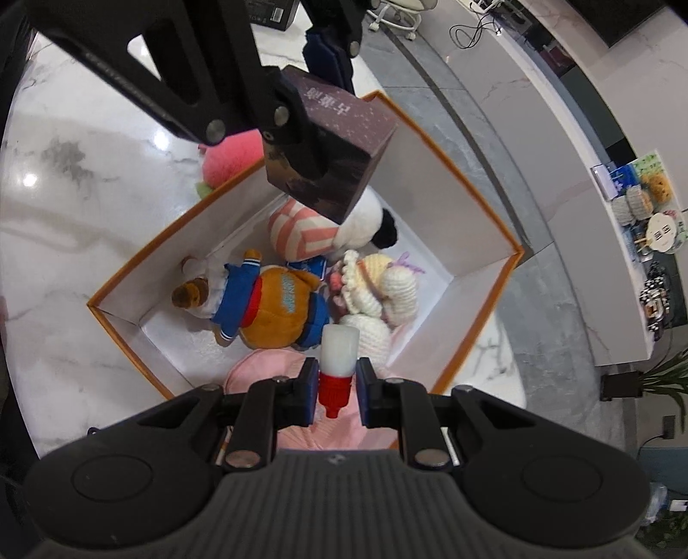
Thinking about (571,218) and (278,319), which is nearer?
(278,319)

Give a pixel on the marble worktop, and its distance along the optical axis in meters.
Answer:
(65, 241), 0.243 meters

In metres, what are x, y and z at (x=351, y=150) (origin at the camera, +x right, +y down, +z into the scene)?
(0.006, -0.056, 0.121)

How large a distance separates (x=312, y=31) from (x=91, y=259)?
0.29 m

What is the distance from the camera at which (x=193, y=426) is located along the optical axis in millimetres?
67

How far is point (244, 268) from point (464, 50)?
1.49 metres

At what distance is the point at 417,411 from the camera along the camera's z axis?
0.08 meters

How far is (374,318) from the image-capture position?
279mm

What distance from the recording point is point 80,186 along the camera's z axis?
258 mm

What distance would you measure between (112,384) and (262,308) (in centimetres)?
16.5

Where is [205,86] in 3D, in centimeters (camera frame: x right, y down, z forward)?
(-3.6, -5.6, 7.0)

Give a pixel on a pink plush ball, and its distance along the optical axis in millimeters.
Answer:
(232, 161), 256 millimeters

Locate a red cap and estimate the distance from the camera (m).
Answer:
(335,391), 0.147 m

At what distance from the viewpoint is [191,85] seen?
0.07 metres

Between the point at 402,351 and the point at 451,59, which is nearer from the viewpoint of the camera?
the point at 402,351

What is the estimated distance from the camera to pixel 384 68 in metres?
1.03

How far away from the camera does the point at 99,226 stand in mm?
260

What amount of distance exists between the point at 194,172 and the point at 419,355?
0.30 metres

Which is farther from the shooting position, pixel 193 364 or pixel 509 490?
pixel 193 364

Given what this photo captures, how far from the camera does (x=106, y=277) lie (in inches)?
10.04
